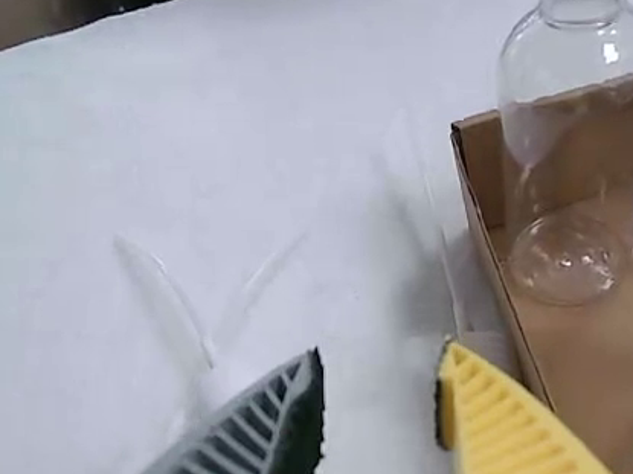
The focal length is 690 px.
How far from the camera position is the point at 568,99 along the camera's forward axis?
0.560 feet

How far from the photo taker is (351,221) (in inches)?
10.91

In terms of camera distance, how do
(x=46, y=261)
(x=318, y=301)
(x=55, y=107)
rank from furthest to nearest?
(x=55, y=107), (x=46, y=261), (x=318, y=301)

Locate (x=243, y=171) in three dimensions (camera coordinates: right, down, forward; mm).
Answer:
(-33, -30, 314)

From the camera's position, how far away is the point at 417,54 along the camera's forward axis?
1.100ft

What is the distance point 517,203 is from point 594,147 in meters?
0.04

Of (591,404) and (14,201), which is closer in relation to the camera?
(591,404)

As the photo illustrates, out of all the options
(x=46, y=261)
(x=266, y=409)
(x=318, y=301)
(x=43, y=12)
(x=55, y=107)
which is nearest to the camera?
(x=266, y=409)

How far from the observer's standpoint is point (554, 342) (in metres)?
0.22

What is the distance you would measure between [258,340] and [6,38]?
2.729ft

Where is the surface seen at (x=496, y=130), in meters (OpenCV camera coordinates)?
(0.058, -0.034, 0.217)

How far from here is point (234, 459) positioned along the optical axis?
0.10 m

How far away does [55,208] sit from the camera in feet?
1.09

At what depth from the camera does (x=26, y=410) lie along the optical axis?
25.9cm

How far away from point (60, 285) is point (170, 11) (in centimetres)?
20.1

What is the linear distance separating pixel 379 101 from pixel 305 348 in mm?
132

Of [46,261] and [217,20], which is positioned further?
[217,20]

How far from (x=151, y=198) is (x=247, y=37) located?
0.12 meters

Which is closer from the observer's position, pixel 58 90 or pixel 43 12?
pixel 58 90

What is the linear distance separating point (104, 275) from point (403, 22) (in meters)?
0.19

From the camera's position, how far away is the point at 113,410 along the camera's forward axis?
0.25 metres

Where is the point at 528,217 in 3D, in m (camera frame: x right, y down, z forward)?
(0.072, -0.007, 0.228)

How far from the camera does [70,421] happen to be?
0.25 meters
